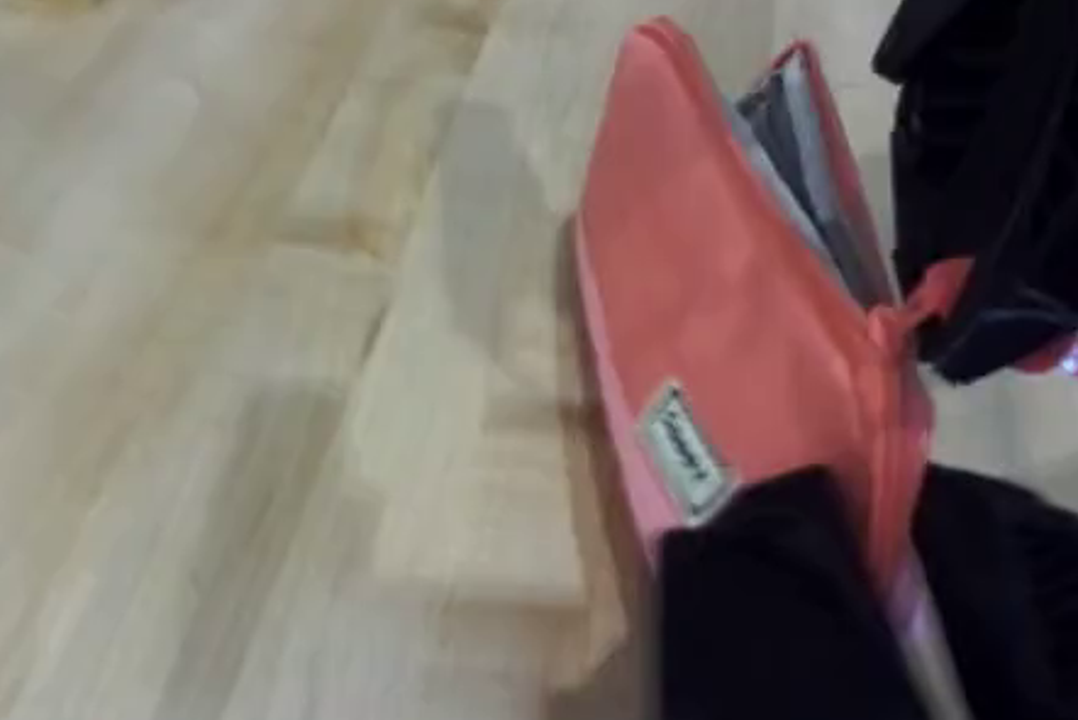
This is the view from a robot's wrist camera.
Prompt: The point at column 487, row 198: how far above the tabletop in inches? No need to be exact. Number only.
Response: 0

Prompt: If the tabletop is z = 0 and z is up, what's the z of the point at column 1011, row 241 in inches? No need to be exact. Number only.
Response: 7

